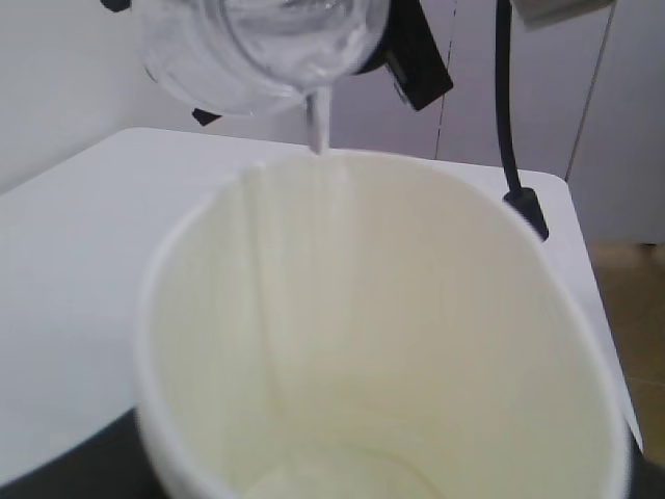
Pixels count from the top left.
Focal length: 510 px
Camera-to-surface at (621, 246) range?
1.60m
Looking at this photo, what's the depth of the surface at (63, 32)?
0.56m
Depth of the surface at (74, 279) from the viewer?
0.42m
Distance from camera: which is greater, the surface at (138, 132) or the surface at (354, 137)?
the surface at (354, 137)
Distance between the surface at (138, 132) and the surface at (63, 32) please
0.16m
